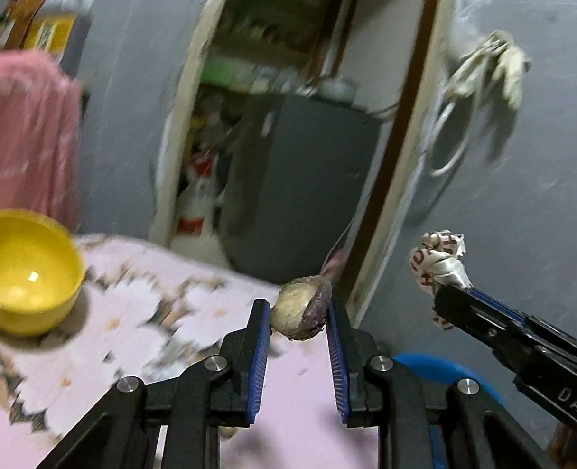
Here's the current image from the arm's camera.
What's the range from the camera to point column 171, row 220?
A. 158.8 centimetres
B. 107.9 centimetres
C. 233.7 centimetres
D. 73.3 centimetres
D
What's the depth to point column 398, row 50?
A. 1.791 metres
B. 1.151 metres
B
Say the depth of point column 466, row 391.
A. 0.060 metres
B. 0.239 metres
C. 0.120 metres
A
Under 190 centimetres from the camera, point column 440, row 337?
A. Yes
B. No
A
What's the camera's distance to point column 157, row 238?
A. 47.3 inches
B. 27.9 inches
B
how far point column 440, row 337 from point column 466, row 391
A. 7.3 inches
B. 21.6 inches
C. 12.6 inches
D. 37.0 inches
D
